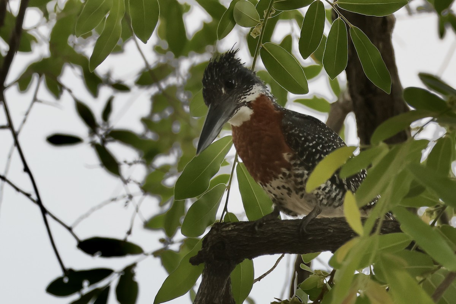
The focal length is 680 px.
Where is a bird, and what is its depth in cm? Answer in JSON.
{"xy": [273, 141], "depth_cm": 99.4}
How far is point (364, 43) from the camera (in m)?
0.839
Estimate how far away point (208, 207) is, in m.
0.924
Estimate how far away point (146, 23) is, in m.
0.836
